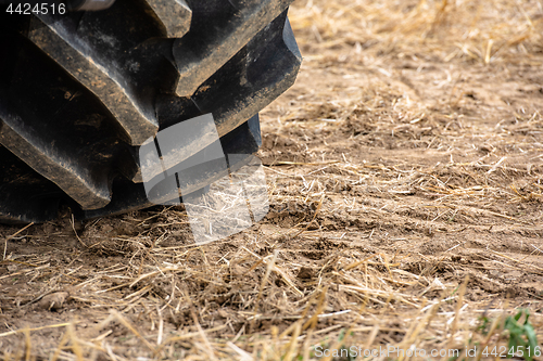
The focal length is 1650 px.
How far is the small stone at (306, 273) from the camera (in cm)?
264.3
